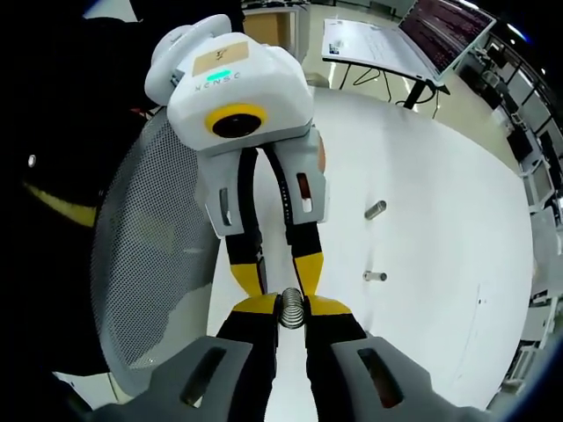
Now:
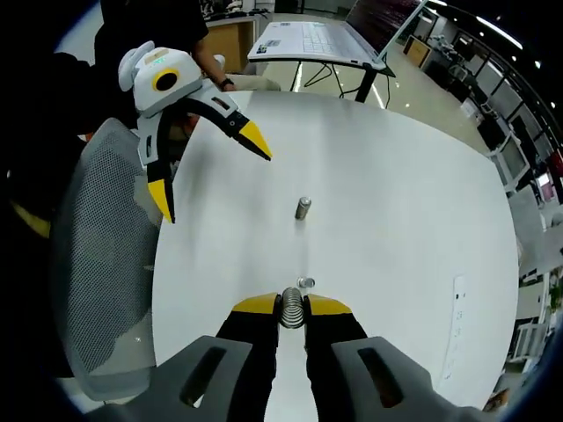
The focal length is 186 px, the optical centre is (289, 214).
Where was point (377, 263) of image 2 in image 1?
[425, 263]
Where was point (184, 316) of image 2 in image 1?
hidden
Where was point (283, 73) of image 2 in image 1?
[322, 66]
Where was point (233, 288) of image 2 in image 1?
hidden
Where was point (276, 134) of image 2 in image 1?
[344, 135]
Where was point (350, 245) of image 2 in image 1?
[406, 245]
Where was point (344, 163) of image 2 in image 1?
[403, 170]
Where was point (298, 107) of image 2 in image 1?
[361, 110]
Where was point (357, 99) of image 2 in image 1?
[406, 105]
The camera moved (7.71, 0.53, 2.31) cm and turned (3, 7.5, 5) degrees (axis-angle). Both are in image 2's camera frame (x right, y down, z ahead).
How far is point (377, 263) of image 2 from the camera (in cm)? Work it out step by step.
In image 1: (425, 263)
Lens distortion: too large to triangulate
Depth ~ 26.5 cm
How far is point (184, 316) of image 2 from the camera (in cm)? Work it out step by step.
In image 1: hidden, so can't triangulate
Depth ~ 21.7 cm
